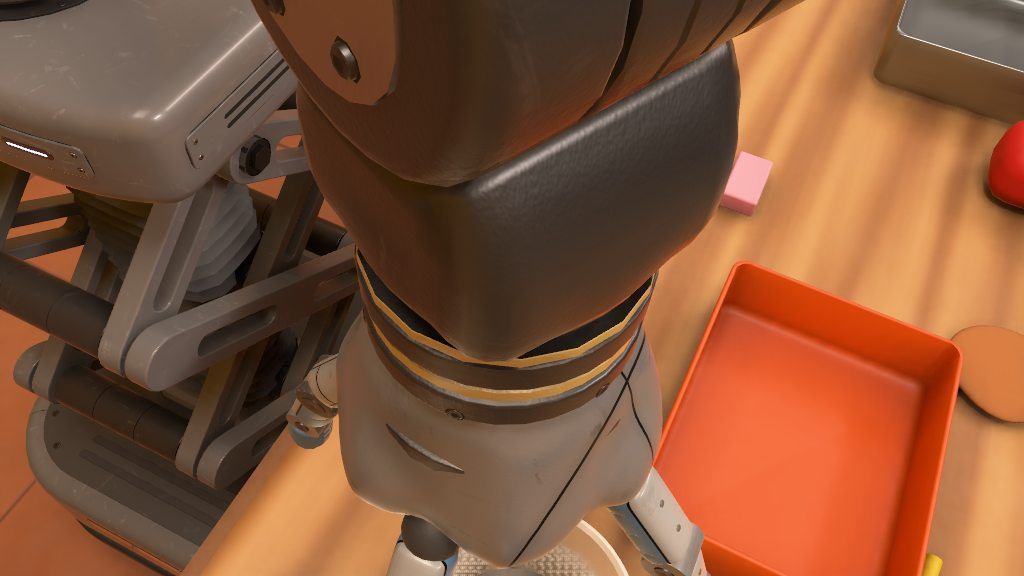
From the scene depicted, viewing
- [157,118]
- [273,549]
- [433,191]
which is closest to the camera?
[433,191]

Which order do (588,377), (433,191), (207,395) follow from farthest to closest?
(207,395), (588,377), (433,191)

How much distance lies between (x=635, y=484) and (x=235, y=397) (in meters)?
0.71

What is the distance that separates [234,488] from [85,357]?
0.747ft

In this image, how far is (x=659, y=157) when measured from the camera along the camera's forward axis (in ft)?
0.39

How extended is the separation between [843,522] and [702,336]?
12.9 centimetres

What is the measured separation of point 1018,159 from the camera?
1.890ft

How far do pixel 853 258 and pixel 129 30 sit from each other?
1.641 feet

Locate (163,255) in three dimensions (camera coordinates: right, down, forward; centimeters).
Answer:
(-27.0, -2.5, 63.2)

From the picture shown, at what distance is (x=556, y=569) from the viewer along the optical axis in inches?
16.36

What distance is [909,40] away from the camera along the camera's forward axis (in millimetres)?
644

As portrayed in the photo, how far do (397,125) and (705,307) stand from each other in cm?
47.6

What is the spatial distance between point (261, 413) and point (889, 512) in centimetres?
63.3

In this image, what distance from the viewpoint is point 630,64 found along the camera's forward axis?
0.279 feet

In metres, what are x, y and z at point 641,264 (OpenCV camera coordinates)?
(0.021, -0.004, 0.131)

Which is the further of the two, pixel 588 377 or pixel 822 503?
pixel 822 503

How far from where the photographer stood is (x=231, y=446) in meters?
0.81

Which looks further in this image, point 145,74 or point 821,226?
point 821,226

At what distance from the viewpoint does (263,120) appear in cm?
55.6

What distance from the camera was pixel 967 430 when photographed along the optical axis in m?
0.50

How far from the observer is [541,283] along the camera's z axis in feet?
0.38

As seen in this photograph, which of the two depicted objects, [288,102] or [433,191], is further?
[288,102]

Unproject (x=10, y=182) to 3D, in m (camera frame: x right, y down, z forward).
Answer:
(-0.433, -0.091, 0.703)
